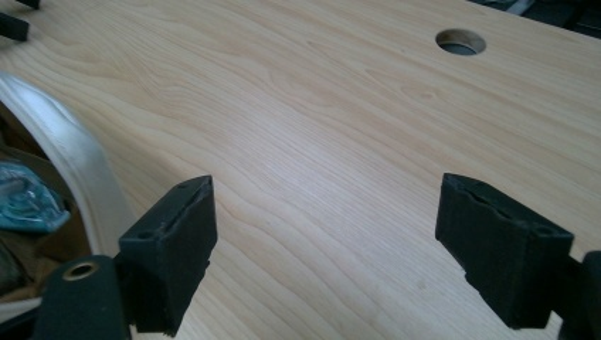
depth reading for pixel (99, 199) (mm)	141
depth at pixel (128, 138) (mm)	256
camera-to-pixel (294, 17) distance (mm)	359
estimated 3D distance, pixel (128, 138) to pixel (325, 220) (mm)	178
